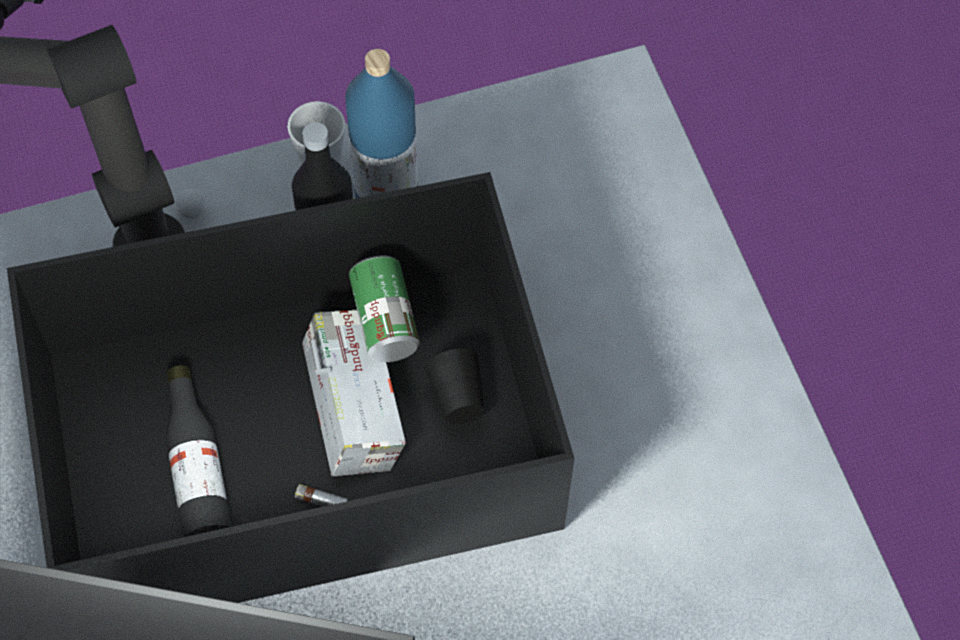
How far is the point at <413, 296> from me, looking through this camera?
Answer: 2.34 metres
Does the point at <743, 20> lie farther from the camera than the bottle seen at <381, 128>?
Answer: yes
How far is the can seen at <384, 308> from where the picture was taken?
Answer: 2.17 metres
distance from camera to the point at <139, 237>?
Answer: 2.27 metres
